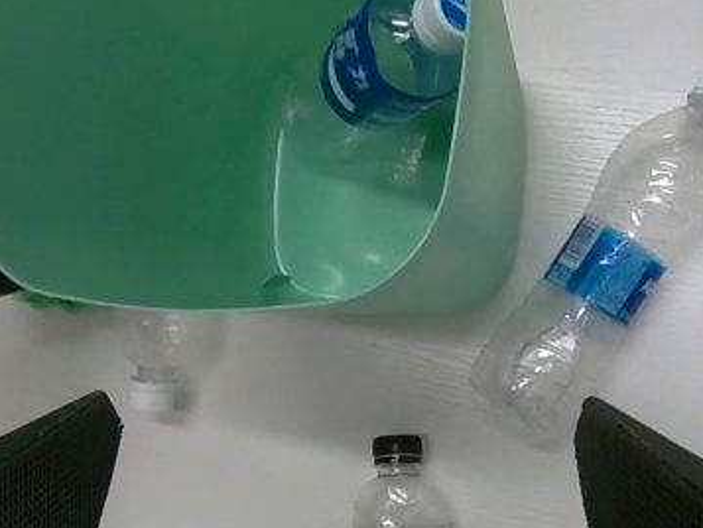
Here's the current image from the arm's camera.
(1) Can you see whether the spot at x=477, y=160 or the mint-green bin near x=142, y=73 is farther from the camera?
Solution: The mint-green bin near x=142, y=73
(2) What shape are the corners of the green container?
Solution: They are rounded.
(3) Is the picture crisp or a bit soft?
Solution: A bit soft
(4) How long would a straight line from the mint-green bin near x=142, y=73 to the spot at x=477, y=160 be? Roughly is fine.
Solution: 21 cm
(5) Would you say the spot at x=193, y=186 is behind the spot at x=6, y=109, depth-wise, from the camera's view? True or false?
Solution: True
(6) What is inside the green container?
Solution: A plastic bottle
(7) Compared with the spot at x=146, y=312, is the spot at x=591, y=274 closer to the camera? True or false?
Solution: True
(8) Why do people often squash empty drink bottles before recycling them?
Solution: To save space
